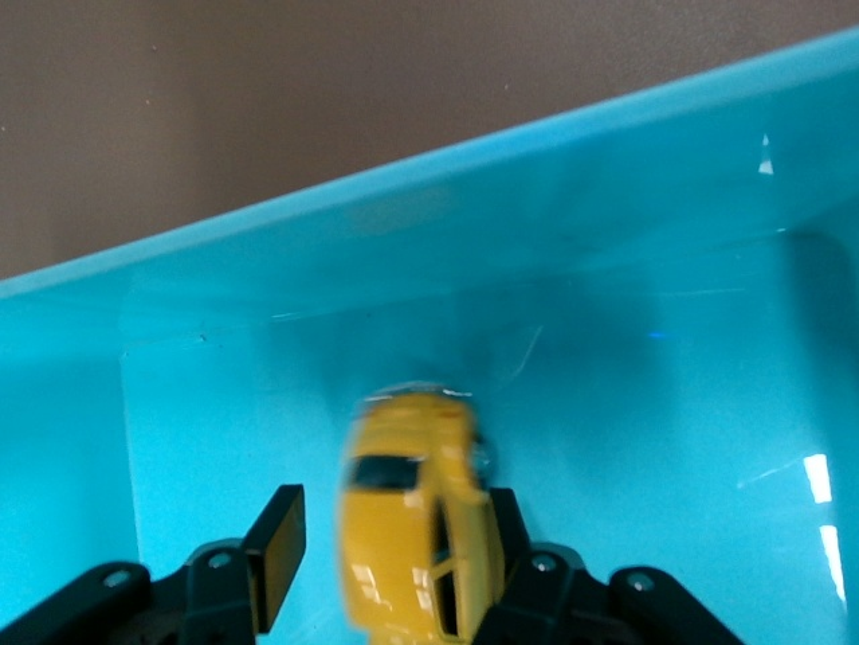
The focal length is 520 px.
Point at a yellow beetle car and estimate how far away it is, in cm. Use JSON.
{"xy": [422, 556], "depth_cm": 13.2}
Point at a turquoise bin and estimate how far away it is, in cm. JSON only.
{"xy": [627, 269], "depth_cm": 16.0}
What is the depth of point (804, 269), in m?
0.141
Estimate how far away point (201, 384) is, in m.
0.239
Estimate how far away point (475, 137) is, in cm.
18.1
